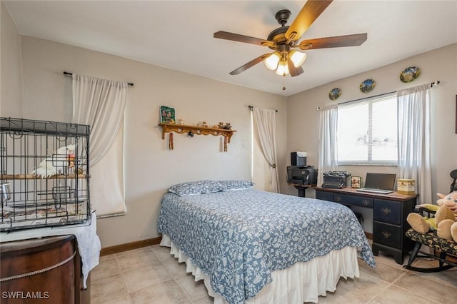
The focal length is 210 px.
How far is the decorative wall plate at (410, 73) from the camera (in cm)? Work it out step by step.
Endpoints: (399, 78), (420, 70)
Real size ~ 31.3 cm
Apparent size = sqrt((420 - 399)**2 + (78 - 70)**2) = 22 px
Depth = focal length * real size / apparent size = 210 * 31.3 / 22 = 298.8 cm
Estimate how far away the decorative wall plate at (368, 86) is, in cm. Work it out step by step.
Endpoints: (359, 85), (375, 85)
Real size ~ 25.9 cm
Apparent size = 375 - 359 = 16 px
Depth = focal length * real size / apparent size = 210 * 25.9 / 16 = 339.9 cm
